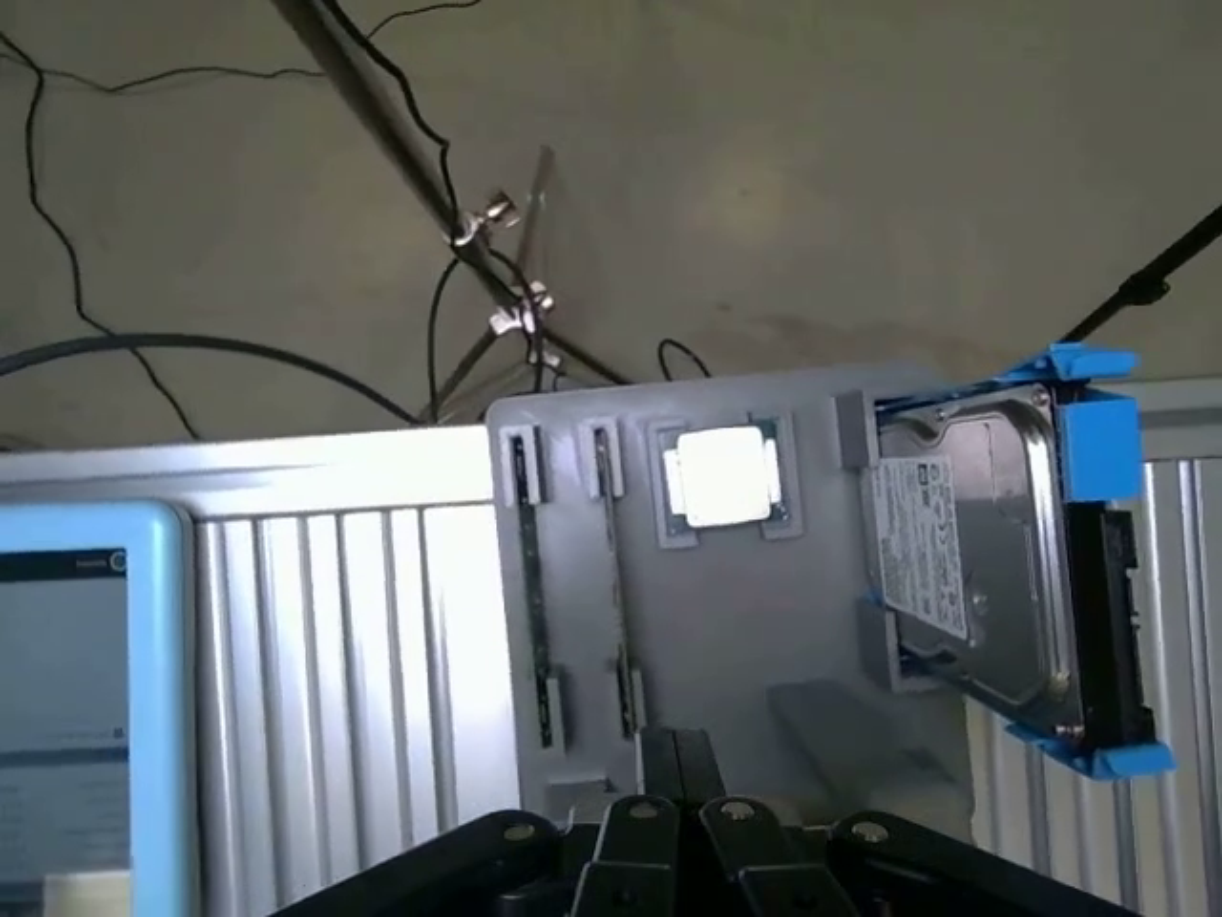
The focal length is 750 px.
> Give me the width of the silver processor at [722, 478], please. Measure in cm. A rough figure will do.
4
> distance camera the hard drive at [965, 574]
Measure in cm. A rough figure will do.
24
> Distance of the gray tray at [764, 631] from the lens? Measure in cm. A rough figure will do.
34
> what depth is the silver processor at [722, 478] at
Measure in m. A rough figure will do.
0.33
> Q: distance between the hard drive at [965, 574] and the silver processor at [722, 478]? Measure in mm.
114
